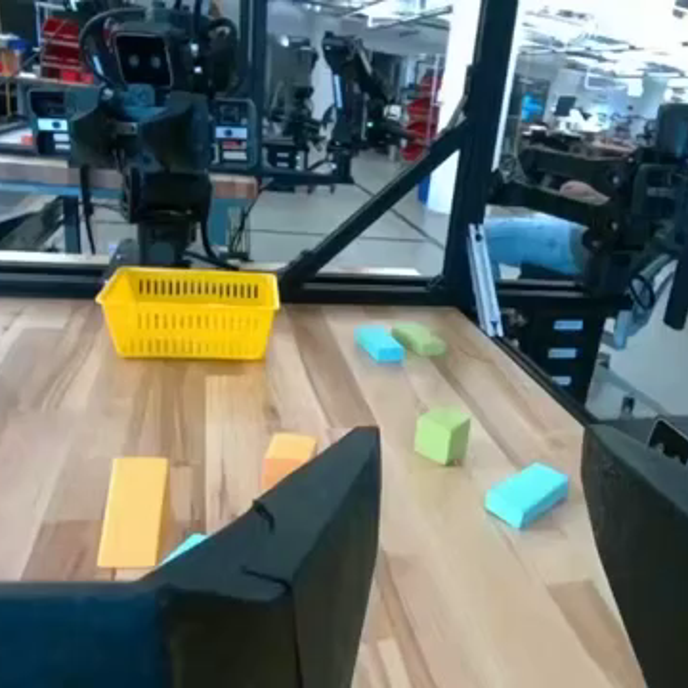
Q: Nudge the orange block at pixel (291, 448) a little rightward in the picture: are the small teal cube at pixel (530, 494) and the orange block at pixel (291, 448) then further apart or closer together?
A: closer together
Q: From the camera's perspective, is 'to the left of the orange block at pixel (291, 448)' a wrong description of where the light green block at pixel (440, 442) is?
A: yes
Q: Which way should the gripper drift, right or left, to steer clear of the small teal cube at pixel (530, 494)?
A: left
